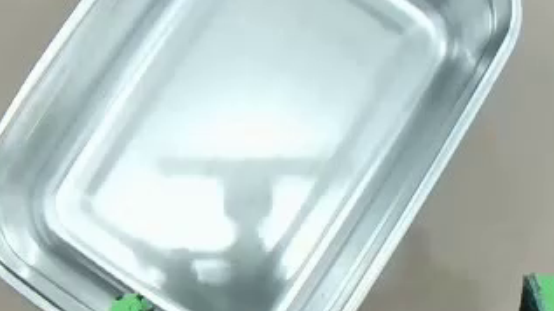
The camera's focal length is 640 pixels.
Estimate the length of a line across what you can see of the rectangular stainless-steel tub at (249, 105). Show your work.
True size ≈ 12.8 cm
Opposite edges: (79, 6), (411, 217)
Size in pixels = √((411 − 79)² + (217 − 6)²) = 393 px
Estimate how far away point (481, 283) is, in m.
0.259
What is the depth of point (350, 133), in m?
0.256
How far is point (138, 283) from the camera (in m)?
0.238
